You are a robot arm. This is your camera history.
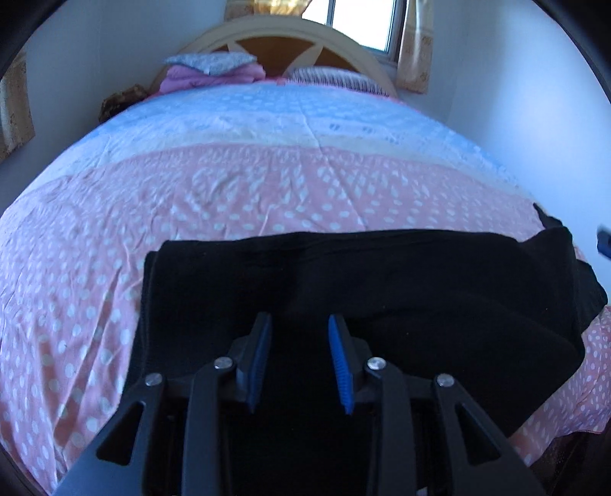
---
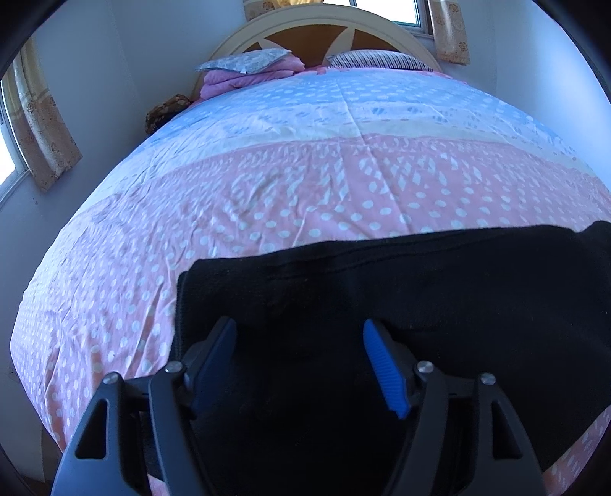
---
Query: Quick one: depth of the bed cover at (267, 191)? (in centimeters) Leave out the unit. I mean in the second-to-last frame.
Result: 22.1
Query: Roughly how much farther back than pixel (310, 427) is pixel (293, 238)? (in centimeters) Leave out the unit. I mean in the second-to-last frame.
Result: 5.7
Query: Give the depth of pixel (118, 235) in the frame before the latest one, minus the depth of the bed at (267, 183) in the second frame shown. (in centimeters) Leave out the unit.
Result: -7.5
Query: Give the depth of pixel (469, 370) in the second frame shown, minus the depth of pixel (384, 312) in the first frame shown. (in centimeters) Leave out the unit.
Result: -3.8
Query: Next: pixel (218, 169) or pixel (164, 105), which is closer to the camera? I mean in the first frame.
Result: pixel (218, 169)
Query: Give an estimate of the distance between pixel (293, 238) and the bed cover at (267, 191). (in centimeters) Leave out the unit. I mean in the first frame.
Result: 10.2
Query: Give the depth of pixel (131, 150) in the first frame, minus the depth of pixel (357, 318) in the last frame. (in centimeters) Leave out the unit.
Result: 18.1
